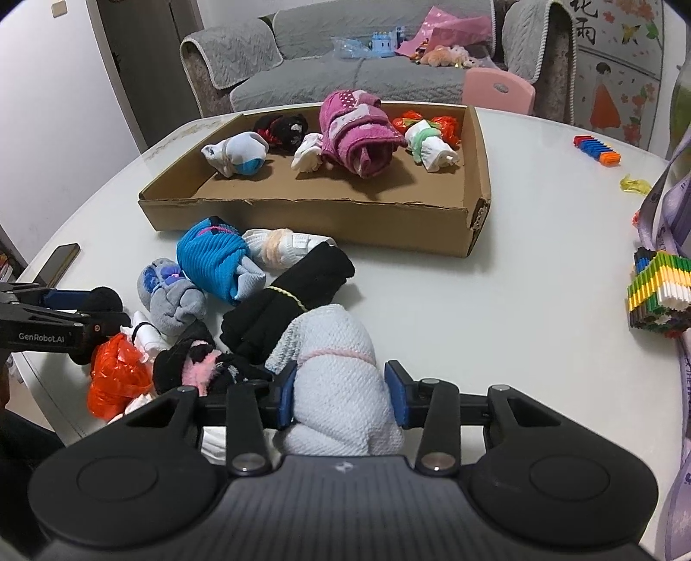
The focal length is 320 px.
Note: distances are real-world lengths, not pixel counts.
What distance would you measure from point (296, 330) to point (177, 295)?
0.11 m

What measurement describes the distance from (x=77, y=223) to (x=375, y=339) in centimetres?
55.1

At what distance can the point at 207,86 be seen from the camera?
1.16 metres

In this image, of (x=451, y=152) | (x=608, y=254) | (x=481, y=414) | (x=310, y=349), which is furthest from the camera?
(x=451, y=152)

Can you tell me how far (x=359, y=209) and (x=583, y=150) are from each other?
368mm

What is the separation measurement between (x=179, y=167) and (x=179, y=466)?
14.21 inches

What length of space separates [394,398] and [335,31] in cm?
177.8

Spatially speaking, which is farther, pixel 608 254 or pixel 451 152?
pixel 451 152

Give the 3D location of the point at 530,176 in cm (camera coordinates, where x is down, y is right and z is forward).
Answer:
(-12.3, 19.8, 28.1)

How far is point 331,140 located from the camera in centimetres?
27.4

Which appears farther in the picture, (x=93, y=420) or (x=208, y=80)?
(x=208, y=80)

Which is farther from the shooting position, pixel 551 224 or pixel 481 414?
pixel 551 224

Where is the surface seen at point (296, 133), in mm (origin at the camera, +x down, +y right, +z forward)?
(-188, -53, 343)

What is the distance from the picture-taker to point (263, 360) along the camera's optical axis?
167 mm

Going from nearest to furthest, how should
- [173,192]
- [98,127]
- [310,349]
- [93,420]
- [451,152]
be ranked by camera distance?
1. [310,349]
2. [93,420]
3. [451,152]
4. [173,192]
5. [98,127]

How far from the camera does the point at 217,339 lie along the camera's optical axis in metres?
0.21

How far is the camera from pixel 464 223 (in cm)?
18.7

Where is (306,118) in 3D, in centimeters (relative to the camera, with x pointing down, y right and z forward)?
(-23.0, -4.7, 37.9)

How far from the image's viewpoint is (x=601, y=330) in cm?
16.0

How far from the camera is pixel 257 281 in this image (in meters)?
0.19

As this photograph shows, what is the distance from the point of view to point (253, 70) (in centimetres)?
126.1

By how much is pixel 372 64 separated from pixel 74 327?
1338mm

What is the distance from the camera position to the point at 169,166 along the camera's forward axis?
308 mm
